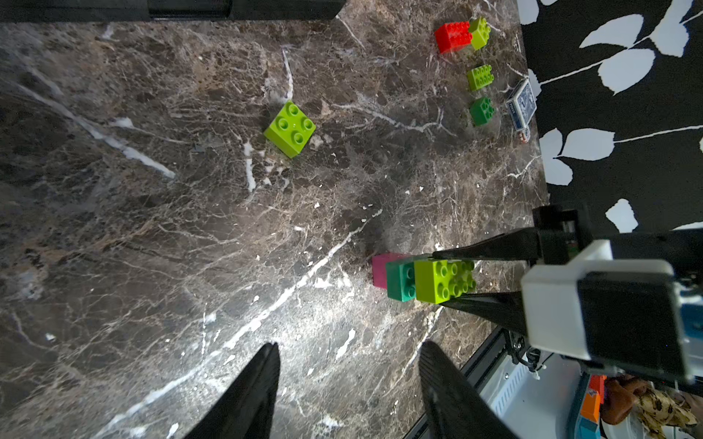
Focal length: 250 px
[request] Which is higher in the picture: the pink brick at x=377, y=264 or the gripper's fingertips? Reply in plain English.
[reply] In the picture, the pink brick at x=377, y=264 appears higher than the gripper's fingertips.
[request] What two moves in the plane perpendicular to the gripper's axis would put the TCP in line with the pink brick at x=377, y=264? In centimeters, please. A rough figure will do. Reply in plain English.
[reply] The in-plane displacement from the gripper axis to the pink brick at x=377, y=264 amounts to 3 centimeters to the right and 8 centimeters down.
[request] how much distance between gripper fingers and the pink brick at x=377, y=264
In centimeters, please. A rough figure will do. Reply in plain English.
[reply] From the fingertips, the distance to the pink brick at x=377, y=264 comes to 18 centimeters.
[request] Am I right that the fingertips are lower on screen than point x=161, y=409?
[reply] No.
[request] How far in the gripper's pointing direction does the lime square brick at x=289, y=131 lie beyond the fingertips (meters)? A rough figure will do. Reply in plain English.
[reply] To be level with the lime square brick at x=289, y=131, the gripper must still advance 0.15 meters.
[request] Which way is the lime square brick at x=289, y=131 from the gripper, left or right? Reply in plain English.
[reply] Relative to the gripper, the lime square brick at x=289, y=131 is on the left.
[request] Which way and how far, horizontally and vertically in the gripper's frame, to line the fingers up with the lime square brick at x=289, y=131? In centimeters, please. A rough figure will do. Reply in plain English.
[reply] The sideways and vertical offset from the gripper's axis to the lime square brick at x=289, y=131 is 5 centimeters to the left and 5 centimeters up.
